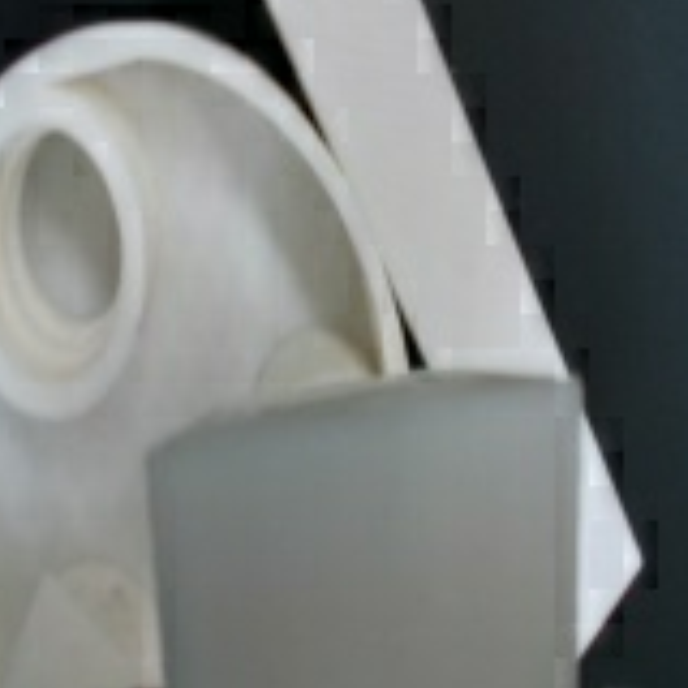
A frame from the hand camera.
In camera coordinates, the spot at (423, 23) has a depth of 116 millimeters.
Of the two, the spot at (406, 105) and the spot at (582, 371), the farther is the spot at (582, 371).
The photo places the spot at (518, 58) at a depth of 150 millimeters.
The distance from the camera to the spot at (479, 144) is 152 millimeters.
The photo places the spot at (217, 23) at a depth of 140 millimeters.
